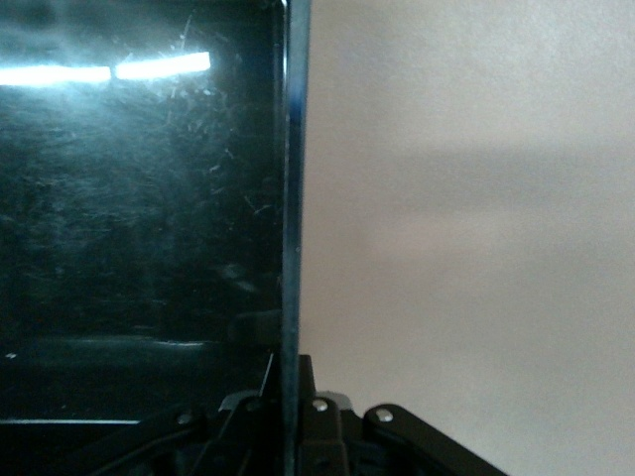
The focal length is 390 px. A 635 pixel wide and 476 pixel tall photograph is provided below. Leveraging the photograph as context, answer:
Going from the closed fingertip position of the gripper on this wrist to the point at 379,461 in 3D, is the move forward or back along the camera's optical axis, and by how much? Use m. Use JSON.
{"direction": "back", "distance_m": 0.059}

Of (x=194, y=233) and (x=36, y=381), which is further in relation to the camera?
(x=36, y=381)

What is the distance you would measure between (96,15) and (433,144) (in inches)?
6.43

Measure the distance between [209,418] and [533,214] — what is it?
7.19 inches

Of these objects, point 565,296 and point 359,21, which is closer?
point 359,21

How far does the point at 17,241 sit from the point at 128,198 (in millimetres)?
66

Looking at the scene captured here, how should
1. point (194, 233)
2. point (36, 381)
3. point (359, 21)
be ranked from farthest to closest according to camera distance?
1. point (36, 381)
2. point (194, 233)
3. point (359, 21)

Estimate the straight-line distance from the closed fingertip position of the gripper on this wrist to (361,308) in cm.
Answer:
6.5

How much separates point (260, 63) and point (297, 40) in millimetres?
104

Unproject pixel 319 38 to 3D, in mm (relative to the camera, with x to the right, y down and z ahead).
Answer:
(0, -90, 171)

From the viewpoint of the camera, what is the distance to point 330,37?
0.562ft

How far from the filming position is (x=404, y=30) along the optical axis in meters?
0.172

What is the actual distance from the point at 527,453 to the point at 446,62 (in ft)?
0.823

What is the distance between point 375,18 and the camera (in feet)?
0.557

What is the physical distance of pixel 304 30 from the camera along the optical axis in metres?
0.078

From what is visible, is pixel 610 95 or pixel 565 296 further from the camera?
pixel 565 296

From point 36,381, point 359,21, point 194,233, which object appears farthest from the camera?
point 36,381

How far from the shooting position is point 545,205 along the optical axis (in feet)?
0.659

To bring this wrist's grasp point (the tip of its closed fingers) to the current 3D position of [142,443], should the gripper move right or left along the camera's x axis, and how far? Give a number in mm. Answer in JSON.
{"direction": "left", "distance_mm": 36}

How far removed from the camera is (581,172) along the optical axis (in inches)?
7.71

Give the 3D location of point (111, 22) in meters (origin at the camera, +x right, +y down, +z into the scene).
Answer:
(-0.092, -0.096, 0.167)

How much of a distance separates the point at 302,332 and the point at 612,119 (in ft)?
0.635

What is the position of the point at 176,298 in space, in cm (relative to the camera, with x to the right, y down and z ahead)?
(-7.9, 3.3, 21.0)

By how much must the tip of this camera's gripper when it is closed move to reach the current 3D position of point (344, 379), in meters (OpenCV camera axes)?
(0.026, 0.024, 0.065)

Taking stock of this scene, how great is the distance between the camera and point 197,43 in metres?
0.170

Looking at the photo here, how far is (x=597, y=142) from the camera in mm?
192

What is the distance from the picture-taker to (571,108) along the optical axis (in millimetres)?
186
